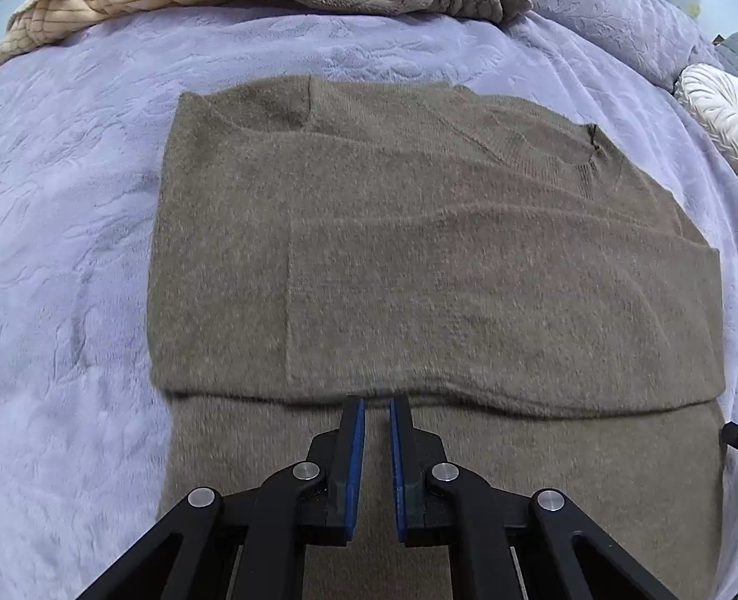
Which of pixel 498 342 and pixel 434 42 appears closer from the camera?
pixel 498 342

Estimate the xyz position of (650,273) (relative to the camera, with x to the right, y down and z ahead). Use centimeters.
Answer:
(19.3, -2.1, 17.5)

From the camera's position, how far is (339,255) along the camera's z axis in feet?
0.491

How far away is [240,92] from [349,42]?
0.361 feet

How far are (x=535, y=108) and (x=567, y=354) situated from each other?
0.192 meters

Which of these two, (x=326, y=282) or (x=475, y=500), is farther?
(x=326, y=282)

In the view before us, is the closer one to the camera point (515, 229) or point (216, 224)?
point (216, 224)

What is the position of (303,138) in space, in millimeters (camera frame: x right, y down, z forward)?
(-36, -89, 170)

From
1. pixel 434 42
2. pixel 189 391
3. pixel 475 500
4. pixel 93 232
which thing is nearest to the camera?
pixel 475 500

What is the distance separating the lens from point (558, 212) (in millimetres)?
178

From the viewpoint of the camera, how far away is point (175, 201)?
14.0cm

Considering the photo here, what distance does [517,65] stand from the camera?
0.251m

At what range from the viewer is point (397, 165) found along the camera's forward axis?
0.566 ft

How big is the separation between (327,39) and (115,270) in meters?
0.230

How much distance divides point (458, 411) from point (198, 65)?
0.934 ft

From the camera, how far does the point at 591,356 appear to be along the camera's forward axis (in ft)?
0.493

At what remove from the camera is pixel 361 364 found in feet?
0.444

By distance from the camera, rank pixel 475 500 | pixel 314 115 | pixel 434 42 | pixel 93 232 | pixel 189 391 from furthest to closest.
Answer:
pixel 434 42, pixel 314 115, pixel 93 232, pixel 189 391, pixel 475 500

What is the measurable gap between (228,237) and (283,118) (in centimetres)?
8.5

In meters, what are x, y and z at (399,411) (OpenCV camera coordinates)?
(0.010, 0.035, 0.104)

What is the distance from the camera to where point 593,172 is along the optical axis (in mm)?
205

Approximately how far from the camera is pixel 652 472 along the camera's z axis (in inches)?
5.57
